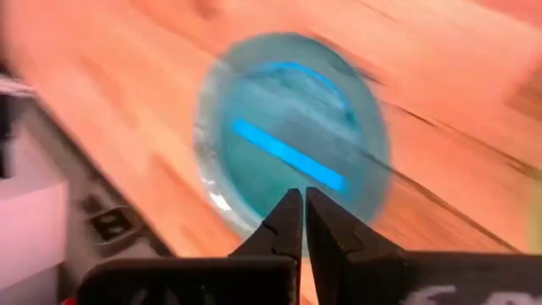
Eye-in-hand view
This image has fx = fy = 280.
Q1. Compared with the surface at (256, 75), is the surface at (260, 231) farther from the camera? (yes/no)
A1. No

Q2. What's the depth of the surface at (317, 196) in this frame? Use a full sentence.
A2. Along the camera's viewing axis, the surface at (317, 196) is 3.8 inches out.

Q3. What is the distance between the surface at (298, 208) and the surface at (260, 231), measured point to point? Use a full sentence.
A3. The actual distance between the surface at (298, 208) and the surface at (260, 231) is close to 0.7 inches.

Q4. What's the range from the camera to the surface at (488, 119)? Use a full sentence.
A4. The estimated depth of the surface at (488, 119) from the camera is 5.3 inches.

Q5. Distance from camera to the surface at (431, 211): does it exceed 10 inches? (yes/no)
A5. No

